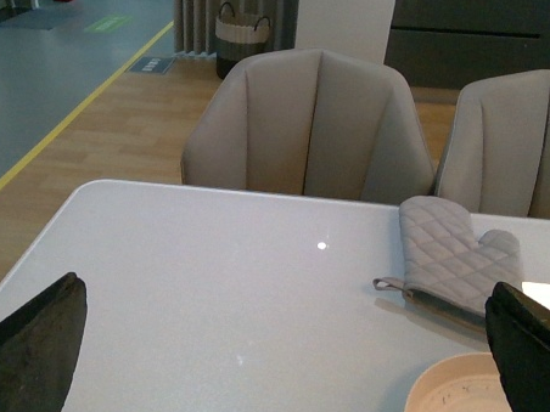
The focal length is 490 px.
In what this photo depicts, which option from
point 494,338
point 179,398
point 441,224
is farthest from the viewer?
point 441,224

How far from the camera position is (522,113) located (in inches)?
36.54

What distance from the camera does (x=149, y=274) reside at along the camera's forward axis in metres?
0.633

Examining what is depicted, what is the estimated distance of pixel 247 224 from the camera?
2.438 ft

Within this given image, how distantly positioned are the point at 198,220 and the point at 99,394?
322 mm

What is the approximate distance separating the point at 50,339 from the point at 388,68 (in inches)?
35.91

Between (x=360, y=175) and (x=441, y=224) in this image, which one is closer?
(x=441, y=224)

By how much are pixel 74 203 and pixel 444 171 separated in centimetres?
64.2

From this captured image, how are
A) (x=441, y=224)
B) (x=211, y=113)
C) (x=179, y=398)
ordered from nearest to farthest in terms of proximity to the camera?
1. (x=179, y=398)
2. (x=441, y=224)
3. (x=211, y=113)

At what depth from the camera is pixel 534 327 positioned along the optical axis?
89 millimetres

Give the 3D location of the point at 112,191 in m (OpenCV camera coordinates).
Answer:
(-0.274, -0.025, 0.800)

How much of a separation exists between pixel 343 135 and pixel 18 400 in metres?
0.909

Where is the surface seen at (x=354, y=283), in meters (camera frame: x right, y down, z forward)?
(0.102, 0.101, 0.643)

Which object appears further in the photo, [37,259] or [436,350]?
[37,259]

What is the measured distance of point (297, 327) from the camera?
0.572 metres

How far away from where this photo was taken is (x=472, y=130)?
0.906 meters

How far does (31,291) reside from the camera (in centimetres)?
58.7

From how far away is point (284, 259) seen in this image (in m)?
0.676

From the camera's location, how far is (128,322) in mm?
558

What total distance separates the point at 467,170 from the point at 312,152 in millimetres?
288

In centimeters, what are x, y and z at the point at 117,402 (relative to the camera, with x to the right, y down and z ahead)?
(-15.4, 19.3, 46.8)

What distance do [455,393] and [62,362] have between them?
491 millimetres

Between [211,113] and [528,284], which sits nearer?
[528,284]
